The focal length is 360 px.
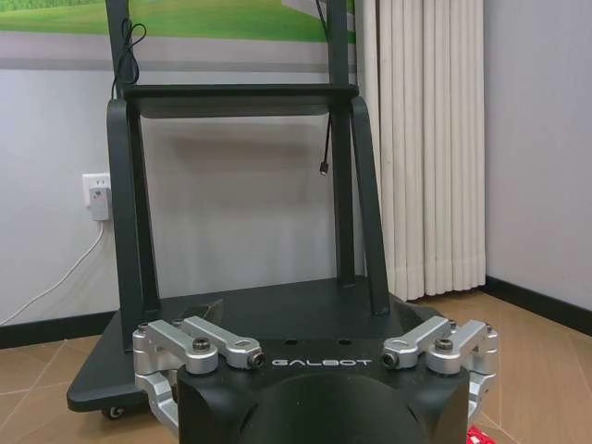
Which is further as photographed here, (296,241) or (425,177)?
(296,241)

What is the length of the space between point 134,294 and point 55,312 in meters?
0.418

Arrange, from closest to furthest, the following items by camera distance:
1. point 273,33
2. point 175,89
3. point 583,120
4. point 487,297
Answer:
point 175,89 → point 583,120 → point 273,33 → point 487,297

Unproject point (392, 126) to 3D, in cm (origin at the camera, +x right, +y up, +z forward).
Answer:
(27.2, 26.4, 97.0)

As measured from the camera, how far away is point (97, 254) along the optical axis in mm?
957

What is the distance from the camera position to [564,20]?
830 millimetres

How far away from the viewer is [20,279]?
91.9cm

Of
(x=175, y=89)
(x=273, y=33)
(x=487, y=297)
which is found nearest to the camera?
(x=175, y=89)

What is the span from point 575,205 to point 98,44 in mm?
1221

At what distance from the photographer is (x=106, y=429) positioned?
61.0 cm

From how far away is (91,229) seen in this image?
944mm

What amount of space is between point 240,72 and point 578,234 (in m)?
0.941

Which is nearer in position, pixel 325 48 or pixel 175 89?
pixel 175 89

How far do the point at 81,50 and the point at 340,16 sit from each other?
25.36 inches

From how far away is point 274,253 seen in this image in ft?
3.566

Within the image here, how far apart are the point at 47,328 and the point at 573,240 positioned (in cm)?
134.5

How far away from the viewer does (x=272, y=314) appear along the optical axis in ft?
2.785

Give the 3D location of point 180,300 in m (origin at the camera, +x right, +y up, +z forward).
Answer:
(-0.293, -0.201, 0.961)

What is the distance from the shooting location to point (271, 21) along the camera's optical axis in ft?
3.246

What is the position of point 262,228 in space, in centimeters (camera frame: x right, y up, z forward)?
(-8.5, -1.0, 106.7)

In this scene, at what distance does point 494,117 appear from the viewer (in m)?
1.037

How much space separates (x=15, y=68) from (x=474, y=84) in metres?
1.185
